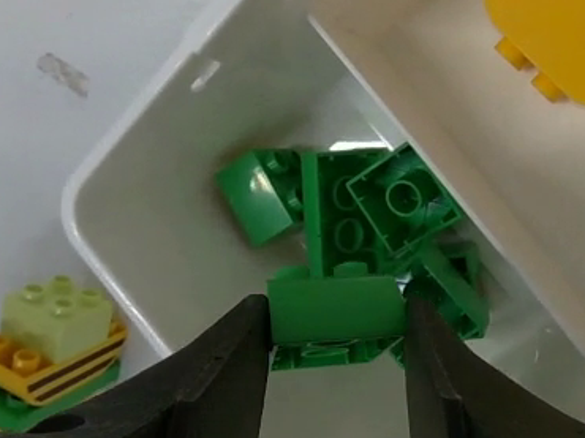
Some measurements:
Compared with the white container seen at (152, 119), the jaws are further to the right in the image.
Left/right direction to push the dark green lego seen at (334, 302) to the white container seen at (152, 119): left.
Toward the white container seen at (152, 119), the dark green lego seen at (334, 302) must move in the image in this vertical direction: up.
